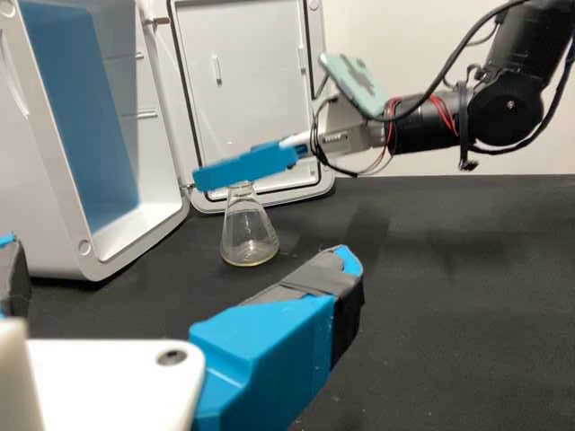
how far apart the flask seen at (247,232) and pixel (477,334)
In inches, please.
11.3 inches
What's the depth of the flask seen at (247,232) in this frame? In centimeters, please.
52.3 centimeters
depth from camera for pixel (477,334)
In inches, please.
14.0 inches
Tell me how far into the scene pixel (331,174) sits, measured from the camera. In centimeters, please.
74.3 centimeters
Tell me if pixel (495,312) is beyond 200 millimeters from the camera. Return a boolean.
true
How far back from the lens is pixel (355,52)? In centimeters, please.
76.5 centimeters
